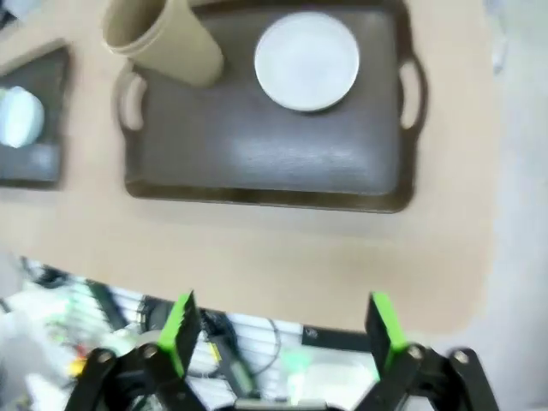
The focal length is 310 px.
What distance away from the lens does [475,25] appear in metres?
0.31

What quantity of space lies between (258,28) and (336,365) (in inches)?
22.60

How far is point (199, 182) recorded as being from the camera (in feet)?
1.37

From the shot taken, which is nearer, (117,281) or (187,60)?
(187,60)

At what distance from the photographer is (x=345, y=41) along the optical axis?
0.33 meters

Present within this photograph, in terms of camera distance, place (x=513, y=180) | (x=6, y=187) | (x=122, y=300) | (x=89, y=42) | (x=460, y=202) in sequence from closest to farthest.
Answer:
1. (x=460, y=202)
2. (x=89, y=42)
3. (x=6, y=187)
4. (x=122, y=300)
5. (x=513, y=180)

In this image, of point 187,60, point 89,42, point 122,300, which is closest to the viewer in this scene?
point 187,60

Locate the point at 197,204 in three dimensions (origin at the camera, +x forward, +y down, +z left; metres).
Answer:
(0.424, -0.010, 0.107)

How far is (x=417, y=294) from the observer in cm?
36.9

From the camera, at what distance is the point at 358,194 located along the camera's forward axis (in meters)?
0.37

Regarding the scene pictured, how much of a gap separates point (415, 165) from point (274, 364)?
0.47 metres

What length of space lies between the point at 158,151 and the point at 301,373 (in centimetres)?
47.8

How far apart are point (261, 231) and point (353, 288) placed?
0.466 ft

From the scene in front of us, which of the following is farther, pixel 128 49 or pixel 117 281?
pixel 117 281

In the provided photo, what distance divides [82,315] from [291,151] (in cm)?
73.1

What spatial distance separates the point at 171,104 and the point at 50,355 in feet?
3.17

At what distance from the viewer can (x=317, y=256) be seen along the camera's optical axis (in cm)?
39.5

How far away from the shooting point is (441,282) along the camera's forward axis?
0.36m

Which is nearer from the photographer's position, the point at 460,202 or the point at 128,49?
the point at 128,49

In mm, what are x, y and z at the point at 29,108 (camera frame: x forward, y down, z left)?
(421, -190, 450)

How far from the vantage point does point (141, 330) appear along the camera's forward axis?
64.7 centimetres

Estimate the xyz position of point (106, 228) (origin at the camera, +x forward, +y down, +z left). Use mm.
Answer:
(470, 28, 281)

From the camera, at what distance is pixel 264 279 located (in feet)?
1.36
